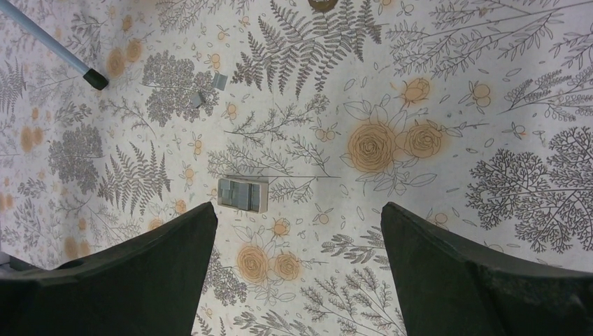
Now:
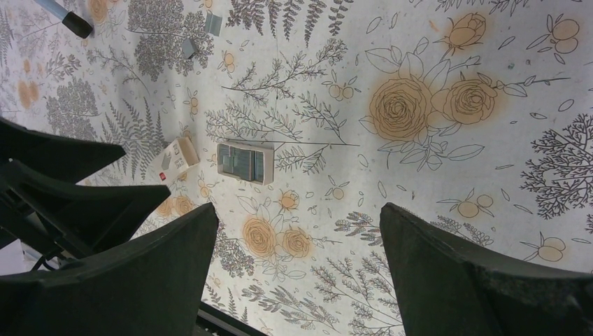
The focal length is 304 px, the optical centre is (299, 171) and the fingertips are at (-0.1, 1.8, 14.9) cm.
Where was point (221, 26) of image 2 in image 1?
[226, 82]
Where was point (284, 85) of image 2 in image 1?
[278, 130]
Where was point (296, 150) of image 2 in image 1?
[287, 183]
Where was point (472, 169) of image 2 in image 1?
[429, 193]
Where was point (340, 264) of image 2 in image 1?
[327, 283]
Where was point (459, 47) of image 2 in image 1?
[412, 102]
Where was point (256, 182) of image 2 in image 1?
[253, 211]
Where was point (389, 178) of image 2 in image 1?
[365, 203]
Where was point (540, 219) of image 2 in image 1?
[482, 230]
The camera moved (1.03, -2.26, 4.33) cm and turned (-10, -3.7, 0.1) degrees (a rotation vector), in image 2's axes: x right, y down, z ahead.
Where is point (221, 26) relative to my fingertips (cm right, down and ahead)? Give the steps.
Match in image 1: (226, 82)
Lens distortion: small
Corrected for the turn = (226, 82) rotated by (10, 3.7, -0.1) degrees = (242, 22)
Disparity in x = 242 − 221 = 21 px
Pixels from centre = 242 − 299 = -57 px
Depth = (focal length × move right − pixels from centre × move ahead) / disparity = (304 × 1.03 − (-57) × 4.33) / 21 = (313.12 − (-246.81)) / 21 = 559.93 / 21 = 26.7 cm
Right of the camera ≈ -6.9 cm
Down from the camera ≈ -12.9 cm
Offset = (right, down, depth) − fingertips = (-6.9, -12.9, 26.7) − (-0.1, 1.8, 14.9) = (-6.8, -14.7, 11.8) cm
Would the fingertips close on that exact spot? no
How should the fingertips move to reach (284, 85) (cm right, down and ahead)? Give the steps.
Match in image 1: (278, 130)
Lens distortion: small
Corrected for the turn = (278, 130) rotated by (10, 3.7, -0.1) degrees = (297, 74)
Disparity in x = 297 − 284 = 13 px
Pixels from centre = 297 − 299 = -2 px
Depth = (focal length × move right − pixels from centre × move ahead) / disparity = (304 × 1.03 − (-2) × 4.33) / 13 = (313.12 − (-8.66)) / 13 = 321.78 / 13 = 24.8 cm
Right of the camera = (x − centre x) × depth / focal length = (284 − 299) × 24.8 / 304 = -1.2 cm
Down from the camera = (y − centre y) × depth / focal length = (85 − 171) × 24.8 / 304 = -7.0 cm
Offset = (right, down, depth) − fingertips = (-1.2, -7.0, 24.8) − (-0.1, 1.8, 14.9) = (-1.1, -8.8, 9.9) cm
Would the fingertips close on that exact spot? no
